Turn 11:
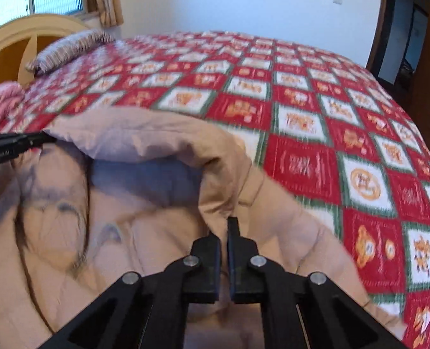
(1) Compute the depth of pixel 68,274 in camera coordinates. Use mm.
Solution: 116 millimeters
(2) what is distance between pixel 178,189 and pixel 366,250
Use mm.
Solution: 196 millimeters
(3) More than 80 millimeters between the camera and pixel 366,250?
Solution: Yes
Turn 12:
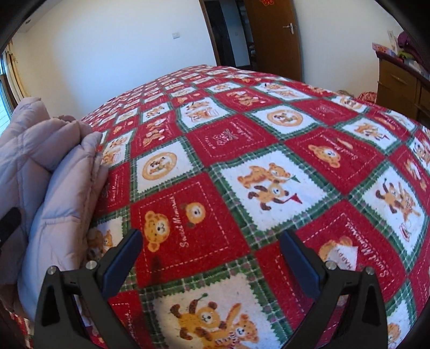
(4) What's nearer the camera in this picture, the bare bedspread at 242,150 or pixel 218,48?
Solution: The bare bedspread at 242,150
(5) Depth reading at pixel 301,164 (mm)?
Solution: 148 millimeters
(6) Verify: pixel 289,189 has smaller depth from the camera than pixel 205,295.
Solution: No
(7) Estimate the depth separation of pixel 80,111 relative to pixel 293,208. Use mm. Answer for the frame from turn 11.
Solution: 191 millimeters
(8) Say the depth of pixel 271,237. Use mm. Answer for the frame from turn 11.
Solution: 144 millimeters
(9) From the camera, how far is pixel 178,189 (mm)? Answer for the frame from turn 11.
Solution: 158 millimeters
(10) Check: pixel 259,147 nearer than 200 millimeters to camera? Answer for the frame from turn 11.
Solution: No
